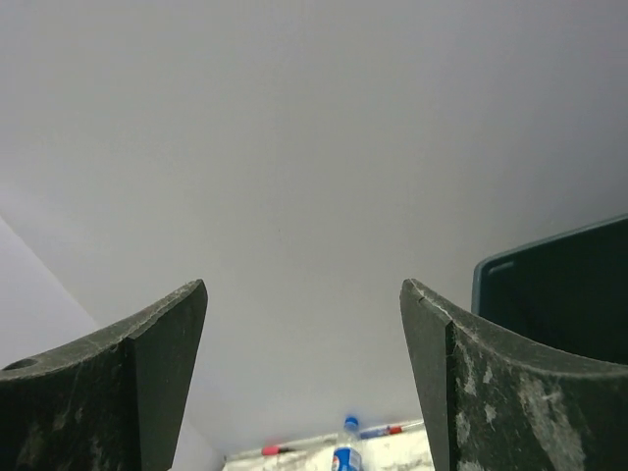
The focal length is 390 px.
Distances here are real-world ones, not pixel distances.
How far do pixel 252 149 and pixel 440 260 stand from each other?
357mm

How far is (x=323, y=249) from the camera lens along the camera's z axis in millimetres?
678

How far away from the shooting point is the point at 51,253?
2.808 ft

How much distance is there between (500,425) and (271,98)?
1.895 ft

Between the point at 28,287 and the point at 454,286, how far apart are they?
2.855 ft

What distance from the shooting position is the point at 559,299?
50.8 centimetres

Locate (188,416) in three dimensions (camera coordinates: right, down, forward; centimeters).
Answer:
(-33.5, 46.6, 99.7)

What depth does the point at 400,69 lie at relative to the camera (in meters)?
0.520

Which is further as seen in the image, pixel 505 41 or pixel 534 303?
pixel 534 303

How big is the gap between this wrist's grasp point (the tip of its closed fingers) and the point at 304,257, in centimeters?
54.6

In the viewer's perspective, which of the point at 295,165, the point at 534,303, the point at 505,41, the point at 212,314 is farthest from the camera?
the point at 212,314

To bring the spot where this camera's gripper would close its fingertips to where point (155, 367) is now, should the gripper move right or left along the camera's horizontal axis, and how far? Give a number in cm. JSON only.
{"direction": "left", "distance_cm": 3.8}

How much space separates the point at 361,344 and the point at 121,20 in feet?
2.256

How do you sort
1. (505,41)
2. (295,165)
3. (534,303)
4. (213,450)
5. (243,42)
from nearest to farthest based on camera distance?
(505,41) < (534,303) < (243,42) < (295,165) < (213,450)

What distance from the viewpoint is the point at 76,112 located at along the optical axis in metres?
0.678

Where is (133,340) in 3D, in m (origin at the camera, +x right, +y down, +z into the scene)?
(-0.044, 0.025, 0.092)

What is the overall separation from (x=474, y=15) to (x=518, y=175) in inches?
8.72

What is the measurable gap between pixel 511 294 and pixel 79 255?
846 millimetres

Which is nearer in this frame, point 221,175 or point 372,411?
point 221,175

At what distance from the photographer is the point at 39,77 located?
0.665 metres

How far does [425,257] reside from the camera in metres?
0.638

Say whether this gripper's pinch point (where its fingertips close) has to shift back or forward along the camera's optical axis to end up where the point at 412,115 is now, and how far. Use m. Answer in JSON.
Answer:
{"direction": "forward", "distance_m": 0.395}

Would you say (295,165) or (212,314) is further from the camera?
(212,314)

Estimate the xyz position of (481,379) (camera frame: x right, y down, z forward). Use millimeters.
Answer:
(33, 28, 76)

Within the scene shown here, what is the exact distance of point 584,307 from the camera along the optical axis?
1.644 ft

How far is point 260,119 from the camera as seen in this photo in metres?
0.600

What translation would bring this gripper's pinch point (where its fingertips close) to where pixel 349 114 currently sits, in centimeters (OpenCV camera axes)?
(5.4, -20.2, 41.5)
